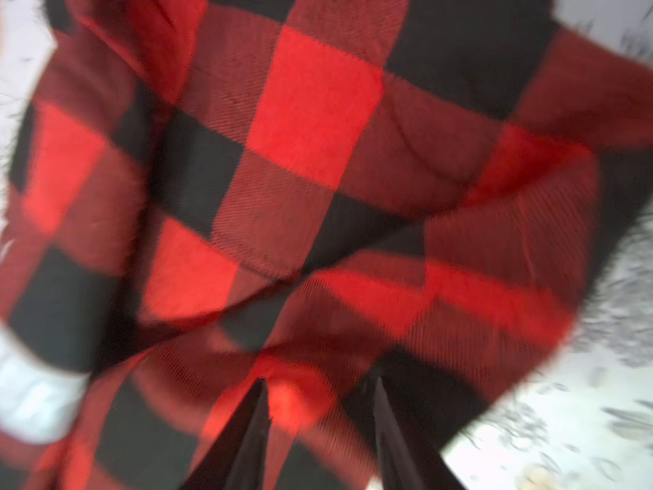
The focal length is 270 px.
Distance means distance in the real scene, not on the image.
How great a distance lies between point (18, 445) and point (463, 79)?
249 mm

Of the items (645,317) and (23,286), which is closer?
(645,317)

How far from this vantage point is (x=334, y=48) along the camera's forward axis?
4.01 inches

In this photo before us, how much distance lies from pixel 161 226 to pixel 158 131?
0.133 ft

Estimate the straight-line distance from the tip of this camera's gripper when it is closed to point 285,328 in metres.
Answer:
0.030

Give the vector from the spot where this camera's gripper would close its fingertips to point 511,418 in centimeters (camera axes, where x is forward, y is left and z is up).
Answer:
(1.1, -7.3, -1.3)

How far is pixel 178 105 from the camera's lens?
0.388ft

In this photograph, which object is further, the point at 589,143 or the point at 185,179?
the point at 185,179

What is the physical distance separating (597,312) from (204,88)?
16.8cm

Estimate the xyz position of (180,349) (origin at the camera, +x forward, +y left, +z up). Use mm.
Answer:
(129, 69, -46)

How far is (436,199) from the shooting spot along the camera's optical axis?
102 millimetres

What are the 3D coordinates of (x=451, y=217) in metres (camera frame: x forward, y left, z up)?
(0.096, -0.043, 0.009)

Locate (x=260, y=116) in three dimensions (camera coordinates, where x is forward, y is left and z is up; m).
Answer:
(0.111, 0.027, 0.049)

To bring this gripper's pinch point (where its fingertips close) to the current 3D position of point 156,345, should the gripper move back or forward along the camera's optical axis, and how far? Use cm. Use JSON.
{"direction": "forward", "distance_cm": 3.9}

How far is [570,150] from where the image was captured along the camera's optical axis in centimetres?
9.0

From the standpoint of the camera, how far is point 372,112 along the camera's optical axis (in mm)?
103

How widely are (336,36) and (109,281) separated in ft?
0.455

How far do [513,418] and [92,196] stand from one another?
0.185 m

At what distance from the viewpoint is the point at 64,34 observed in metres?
0.102

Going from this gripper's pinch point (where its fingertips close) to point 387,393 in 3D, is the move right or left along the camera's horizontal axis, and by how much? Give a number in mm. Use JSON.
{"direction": "right", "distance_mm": 21}

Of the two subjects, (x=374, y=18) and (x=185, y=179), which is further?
(x=185, y=179)

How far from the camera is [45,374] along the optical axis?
12.5cm

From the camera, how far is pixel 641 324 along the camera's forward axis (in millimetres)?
94

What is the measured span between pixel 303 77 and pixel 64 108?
3.61 inches

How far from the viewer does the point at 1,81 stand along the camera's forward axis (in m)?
0.144
